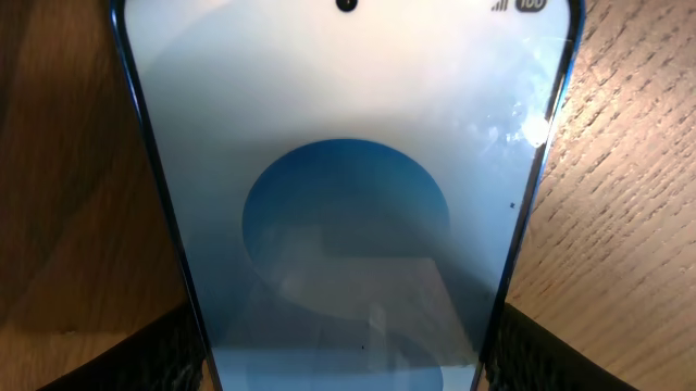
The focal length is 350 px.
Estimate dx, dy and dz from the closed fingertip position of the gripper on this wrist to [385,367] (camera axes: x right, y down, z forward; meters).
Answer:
(0.011, 0.013, 0.001)

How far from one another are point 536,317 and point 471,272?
38 mm

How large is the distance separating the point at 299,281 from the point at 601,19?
0.269 feet

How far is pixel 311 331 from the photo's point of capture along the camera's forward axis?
0.292 feet

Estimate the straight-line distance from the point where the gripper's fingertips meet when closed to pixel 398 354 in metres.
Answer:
0.02

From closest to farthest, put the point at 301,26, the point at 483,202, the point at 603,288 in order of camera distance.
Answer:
the point at 301,26, the point at 483,202, the point at 603,288

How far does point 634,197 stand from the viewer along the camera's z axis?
8.7cm

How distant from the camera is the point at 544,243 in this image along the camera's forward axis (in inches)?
3.65

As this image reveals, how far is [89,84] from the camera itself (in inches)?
2.65

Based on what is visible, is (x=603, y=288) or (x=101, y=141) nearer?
(x=101, y=141)

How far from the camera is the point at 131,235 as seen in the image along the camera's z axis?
3.31 inches

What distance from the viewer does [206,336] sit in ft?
0.30

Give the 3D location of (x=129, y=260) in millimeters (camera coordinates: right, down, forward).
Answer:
(-55, 16, 87)

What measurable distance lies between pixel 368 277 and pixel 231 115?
0.152ft

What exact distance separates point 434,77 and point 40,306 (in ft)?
0.38

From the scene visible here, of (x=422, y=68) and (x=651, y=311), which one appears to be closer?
(x=422, y=68)

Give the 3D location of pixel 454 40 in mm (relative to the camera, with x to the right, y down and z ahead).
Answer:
(19, -29, 65)

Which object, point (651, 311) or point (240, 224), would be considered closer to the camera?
point (240, 224)

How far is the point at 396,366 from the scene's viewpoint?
0.317 feet

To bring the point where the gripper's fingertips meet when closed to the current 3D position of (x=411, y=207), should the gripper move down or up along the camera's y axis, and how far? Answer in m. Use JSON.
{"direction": "up", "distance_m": 0.031}

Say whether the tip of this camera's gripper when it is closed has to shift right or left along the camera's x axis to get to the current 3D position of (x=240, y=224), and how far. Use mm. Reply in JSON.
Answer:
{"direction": "left", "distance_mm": 22}

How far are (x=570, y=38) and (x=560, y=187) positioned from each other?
0.112 ft

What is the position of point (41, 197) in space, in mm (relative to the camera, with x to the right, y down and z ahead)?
(-69, 0, 78)

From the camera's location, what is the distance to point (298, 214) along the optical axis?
0.245 ft

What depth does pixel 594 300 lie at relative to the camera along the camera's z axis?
0.10 metres

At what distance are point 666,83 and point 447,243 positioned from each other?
57 millimetres

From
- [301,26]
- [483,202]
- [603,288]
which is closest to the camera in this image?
[301,26]
